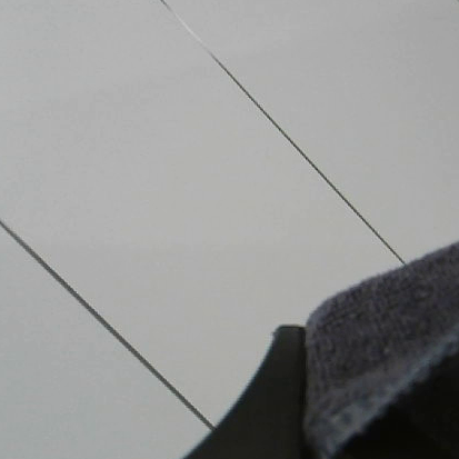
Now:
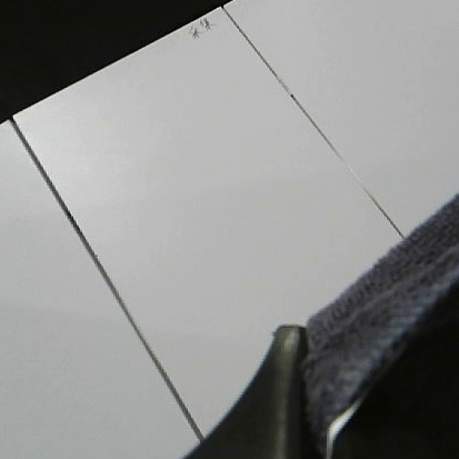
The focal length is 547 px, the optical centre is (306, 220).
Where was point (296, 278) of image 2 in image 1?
[176, 178]
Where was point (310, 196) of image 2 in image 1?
[177, 93]
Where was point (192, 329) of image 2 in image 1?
[83, 241]
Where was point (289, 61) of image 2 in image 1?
out of view
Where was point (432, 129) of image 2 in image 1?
[288, 11]
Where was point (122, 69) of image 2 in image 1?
out of view
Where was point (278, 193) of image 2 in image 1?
[143, 94]
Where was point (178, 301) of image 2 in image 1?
[61, 217]
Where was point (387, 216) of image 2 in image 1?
[254, 106]
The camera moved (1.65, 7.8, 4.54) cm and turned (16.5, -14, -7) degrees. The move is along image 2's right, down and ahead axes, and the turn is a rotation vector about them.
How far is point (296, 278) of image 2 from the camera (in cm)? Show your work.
Match in image 1: (176, 178)
Lens distortion: small
Without the rotation = (176, 178) rotated by (-16.5, 14, 7) degrees = (308, 329)
Disparity in y = 329 - 278 = 51 px
Pixels from centre = 329 - 220 = 109 px
Depth = (focal length * move down - pixels from centre * move ahead) / disparity = (547 * 7.8 - 109 * 4.54) / 51 = (4266.6 - 494.86) / 51 = 3771.74 / 51 = 74.0 cm
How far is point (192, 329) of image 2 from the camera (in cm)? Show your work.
Match in image 1: (83, 241)
Lens distortion: small
Without the rotation = (83, 241) rotated by (-16.5, 14, 7) degrees = (211, 379)
Disparity in y = 379 - 329 = 50 px
Pixels from centre = 379 - 220 = 159 px
Depth = (focal length * move down - pixels from centre * move ahead) / disparity = (547 * 7.8 - 159 * 4.54) / 50 = (4266.6 - 721.86) / 50 = 3544.74 / 50 = 70.9 cm
